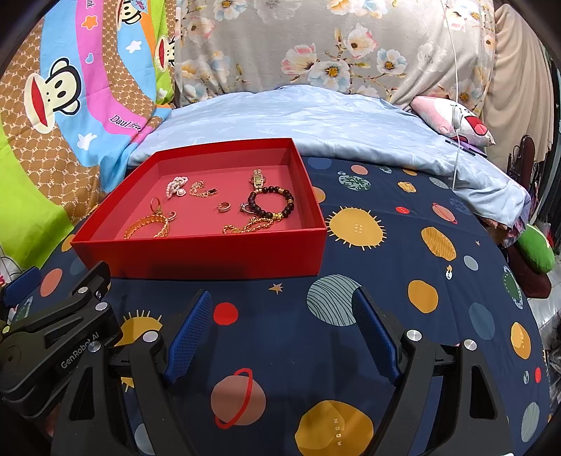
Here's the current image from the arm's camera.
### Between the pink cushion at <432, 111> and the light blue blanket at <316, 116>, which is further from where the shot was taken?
The pink cushion

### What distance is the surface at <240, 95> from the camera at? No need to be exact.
891 millimeters

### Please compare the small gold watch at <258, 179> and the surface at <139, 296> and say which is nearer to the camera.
The surface at <139, 296>

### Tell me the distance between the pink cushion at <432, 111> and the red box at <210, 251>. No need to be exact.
1108 millimeters

